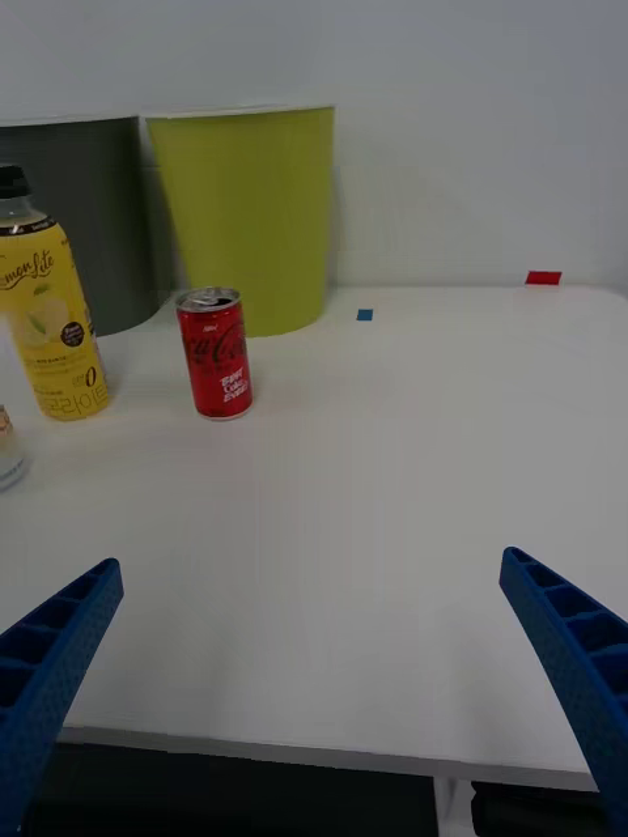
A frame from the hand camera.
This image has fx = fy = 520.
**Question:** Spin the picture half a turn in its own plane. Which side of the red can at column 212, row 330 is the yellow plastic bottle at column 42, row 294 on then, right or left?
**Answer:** right

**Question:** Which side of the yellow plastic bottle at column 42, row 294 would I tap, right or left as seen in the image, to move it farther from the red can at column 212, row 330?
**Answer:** right

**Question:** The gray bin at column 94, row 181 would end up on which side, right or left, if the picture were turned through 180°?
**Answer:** right

